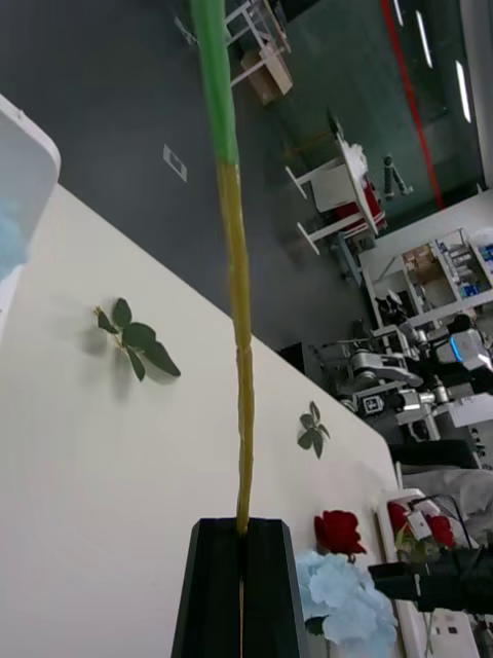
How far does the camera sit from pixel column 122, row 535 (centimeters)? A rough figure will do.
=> 36 cm
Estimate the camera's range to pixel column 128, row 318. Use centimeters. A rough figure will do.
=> 46 cm
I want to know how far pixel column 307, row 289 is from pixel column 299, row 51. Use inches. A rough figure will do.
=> 118 in
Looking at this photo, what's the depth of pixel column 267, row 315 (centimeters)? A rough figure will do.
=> 298 cm
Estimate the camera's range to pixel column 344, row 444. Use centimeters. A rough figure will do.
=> 99 cm
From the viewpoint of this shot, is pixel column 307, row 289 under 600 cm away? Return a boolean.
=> true
